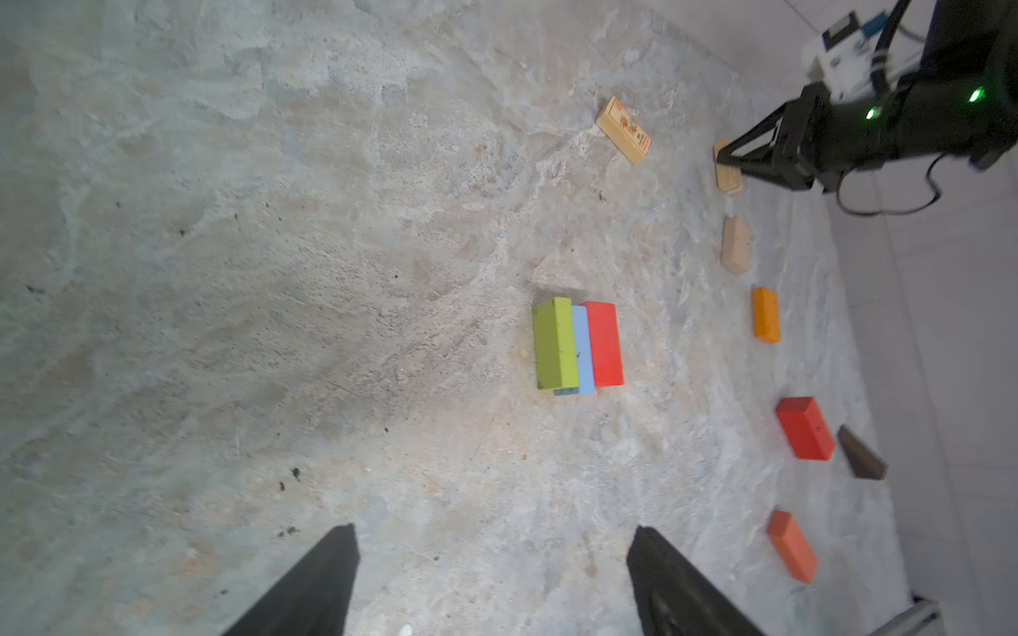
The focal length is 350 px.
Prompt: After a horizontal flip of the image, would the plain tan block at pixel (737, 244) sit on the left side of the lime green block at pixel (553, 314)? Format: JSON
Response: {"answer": "yes"}

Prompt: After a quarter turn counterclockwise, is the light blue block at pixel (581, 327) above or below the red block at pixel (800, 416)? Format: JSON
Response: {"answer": "below"}

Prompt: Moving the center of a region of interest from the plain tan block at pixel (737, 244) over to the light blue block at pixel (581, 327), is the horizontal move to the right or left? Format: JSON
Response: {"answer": "left"}

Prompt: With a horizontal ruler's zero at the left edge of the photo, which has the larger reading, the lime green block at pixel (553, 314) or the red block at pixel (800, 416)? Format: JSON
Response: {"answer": "the red block"}

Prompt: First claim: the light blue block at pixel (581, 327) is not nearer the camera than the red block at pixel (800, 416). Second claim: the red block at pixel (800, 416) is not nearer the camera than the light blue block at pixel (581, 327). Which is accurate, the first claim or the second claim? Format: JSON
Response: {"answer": "the second claim"}

